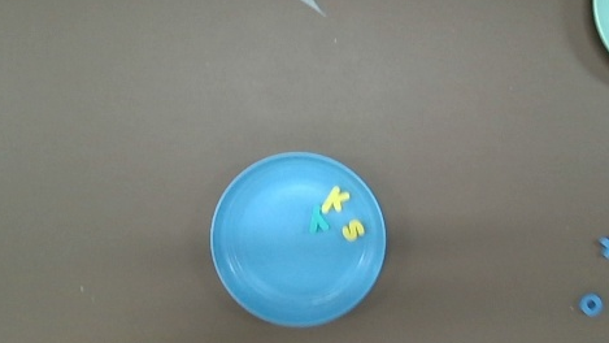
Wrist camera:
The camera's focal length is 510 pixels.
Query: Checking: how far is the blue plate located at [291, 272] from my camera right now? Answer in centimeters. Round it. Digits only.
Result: 59
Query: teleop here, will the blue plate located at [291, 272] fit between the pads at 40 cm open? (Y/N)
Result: Y
